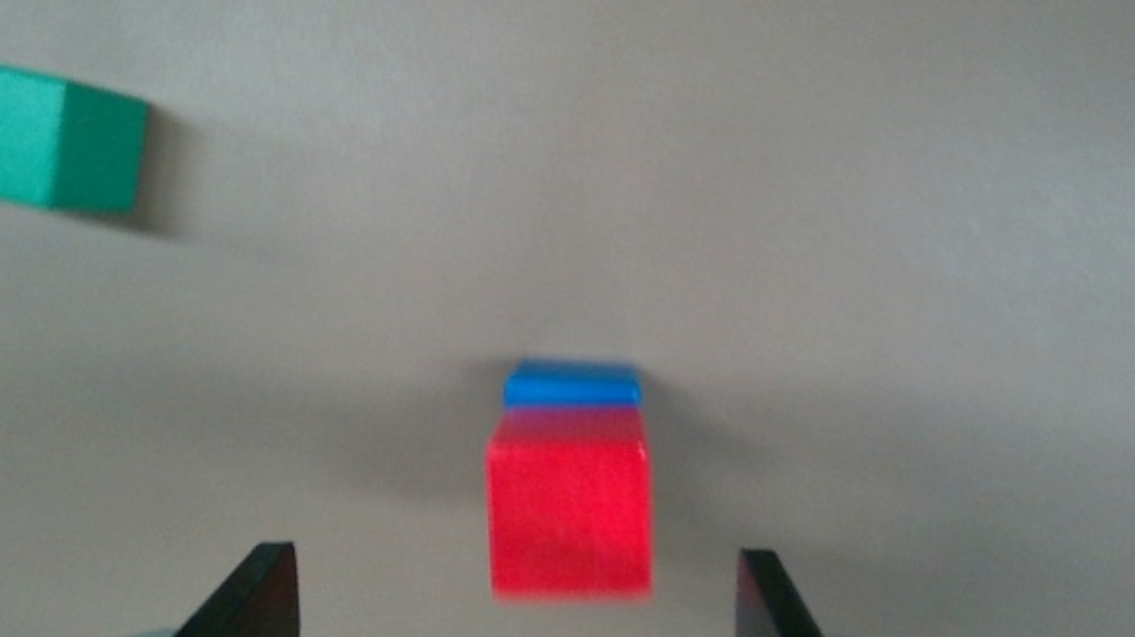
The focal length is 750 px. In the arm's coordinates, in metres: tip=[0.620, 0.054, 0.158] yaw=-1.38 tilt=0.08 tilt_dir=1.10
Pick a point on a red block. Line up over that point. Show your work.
Red block: pixel (570, 506)
Spot straight below the gripper: (545, 490)
Offset right in the image ≈ 0.007 m
Offset up in the image ≈ -0.004 m
Image right, in the arm's axes = (cos(yaw), sin(yaw)) = (cos(-1.38), sin(-1.38)) = (0.190, -0.982)
Image up, in the arm's axes = (-sin(yaw), cos(yaw)) = (0.982, 0.190)
Move = offset right * image right + offset up * image up = 0.007 * (0.190, -0.982) + (-0.004) * (0.982, 0.190) = (-0.003, -0.008) m
New position = tip + move = (0.620, 0.054) + (-0.003, -0.008) = (0.617, 0.046) m
Length of the move = sqrt((-0.003)^2 + (-0.008)^2) = 0.009 m
Lined up already (within 0.02 m)? 0.009 < 0.02, so yes
